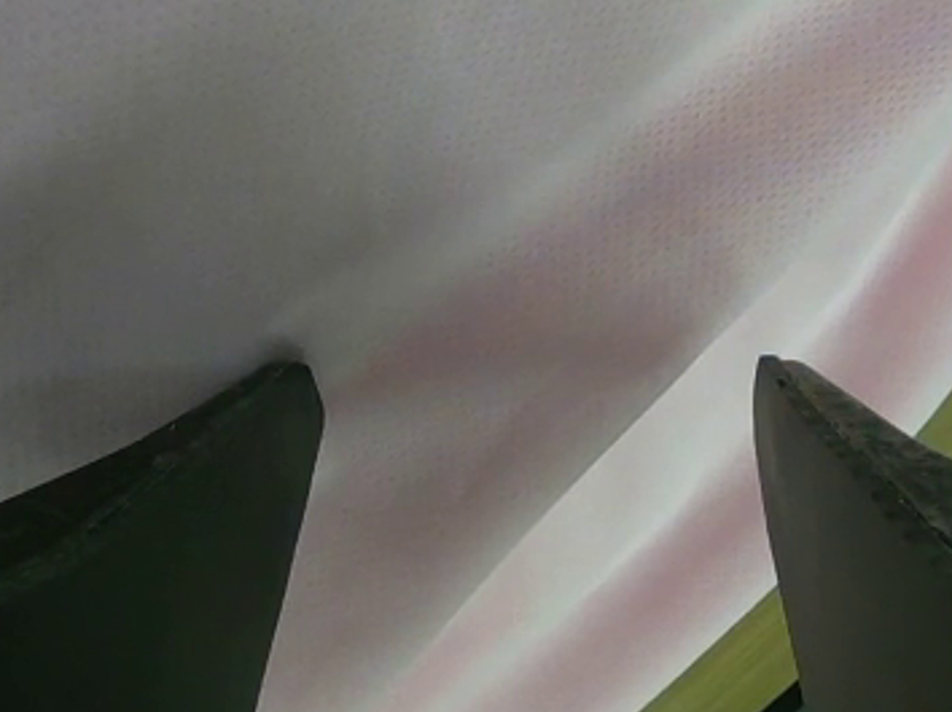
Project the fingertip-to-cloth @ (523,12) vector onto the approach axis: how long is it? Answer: ~0.025 metres.
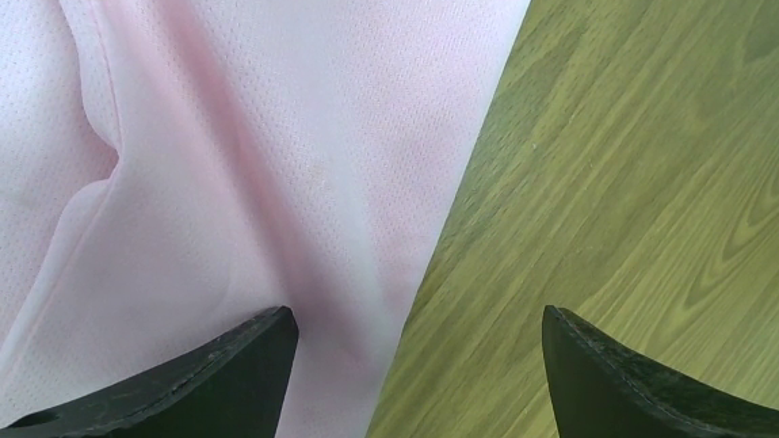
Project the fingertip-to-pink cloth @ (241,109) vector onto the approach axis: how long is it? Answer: ~0.024 metres.
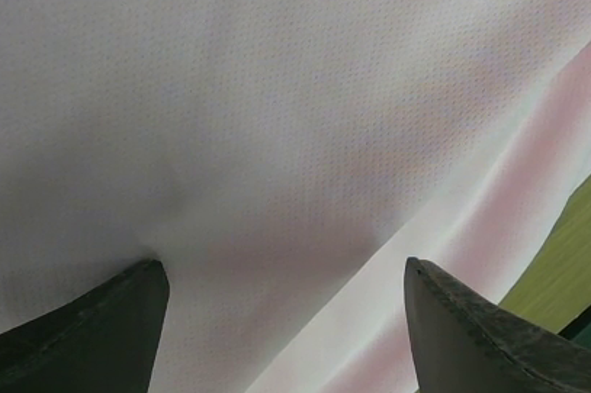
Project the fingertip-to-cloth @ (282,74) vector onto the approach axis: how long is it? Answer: ~0.026 metres.
